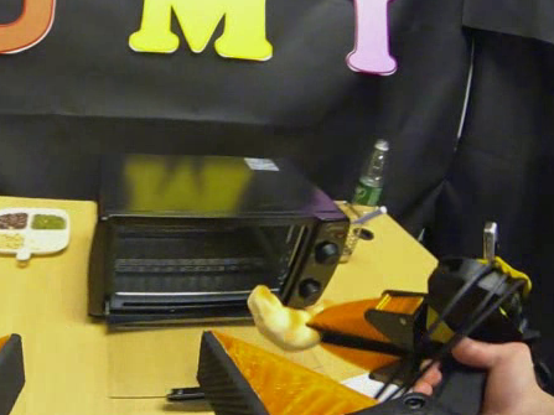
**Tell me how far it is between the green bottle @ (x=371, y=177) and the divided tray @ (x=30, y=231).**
26.4 inches.

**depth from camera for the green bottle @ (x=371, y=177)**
32.5 inches.

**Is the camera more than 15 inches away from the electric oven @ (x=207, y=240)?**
Yes.

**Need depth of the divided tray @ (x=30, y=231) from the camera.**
22.2 inches.

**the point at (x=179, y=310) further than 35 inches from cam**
No.

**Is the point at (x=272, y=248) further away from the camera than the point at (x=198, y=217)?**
Yes.

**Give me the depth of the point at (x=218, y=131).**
34.0 inches.

